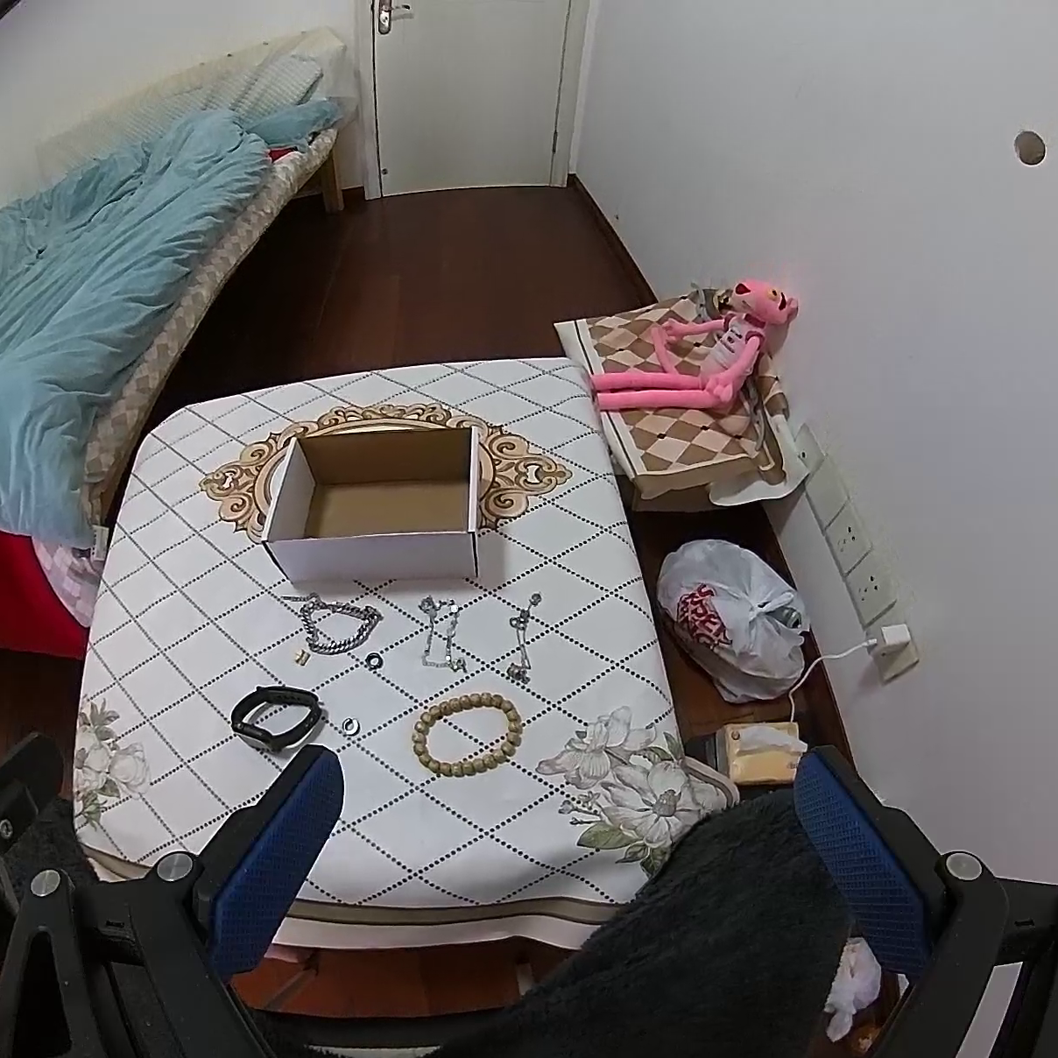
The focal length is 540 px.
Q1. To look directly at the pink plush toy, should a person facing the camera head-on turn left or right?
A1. left

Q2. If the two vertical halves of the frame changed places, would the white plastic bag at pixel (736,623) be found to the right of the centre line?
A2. no

